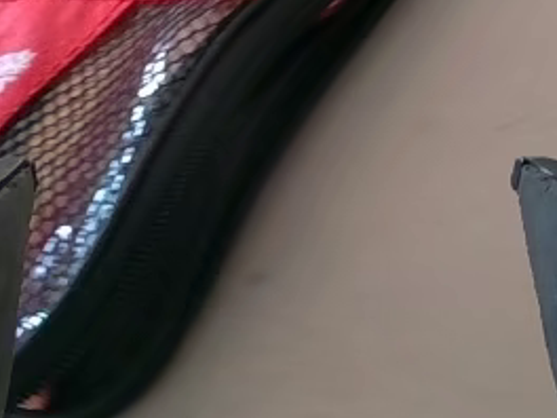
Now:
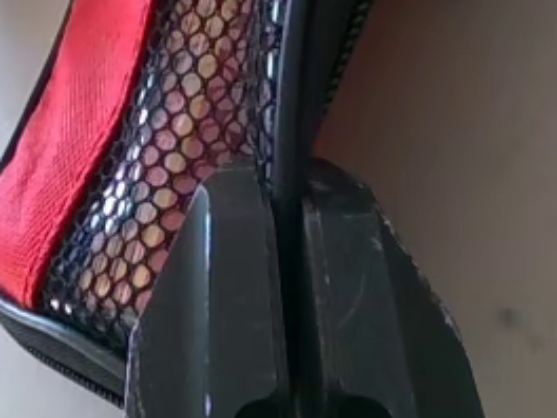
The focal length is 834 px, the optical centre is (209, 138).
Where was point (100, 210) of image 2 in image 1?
out of view
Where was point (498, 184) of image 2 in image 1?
[185, 338]
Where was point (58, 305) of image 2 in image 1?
out of view
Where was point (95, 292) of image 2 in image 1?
out of view
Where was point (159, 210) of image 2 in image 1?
out of view
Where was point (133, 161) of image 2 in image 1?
out of view
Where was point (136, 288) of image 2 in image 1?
out of view
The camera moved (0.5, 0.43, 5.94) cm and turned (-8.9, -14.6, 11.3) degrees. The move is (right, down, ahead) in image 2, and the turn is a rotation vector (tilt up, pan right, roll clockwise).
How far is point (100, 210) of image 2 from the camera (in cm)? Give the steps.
Same point in image 1: out of view, so can't triangulate
Estimated depth ~ 14.3 cm
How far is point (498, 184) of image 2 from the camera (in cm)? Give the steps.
Same point in image 1: (185, 338)
Lens distortion: small
With the camera's turn undone = (185, 338) rotated by (8.9, 14.6, -11.3) degrees = (425, 189)
Parallax in x = 425 - 498 = -73 px
Pixels from centre = 425 - 209 = 216 px
Depth = (focal length * move right - pixels from centre * move ahead) / parallax = (834 * 0.5 - 216 * 5.94) / (-73) = (417 - 1283.04) / (-73) = -866.04 / (-73) = 11.9 cm
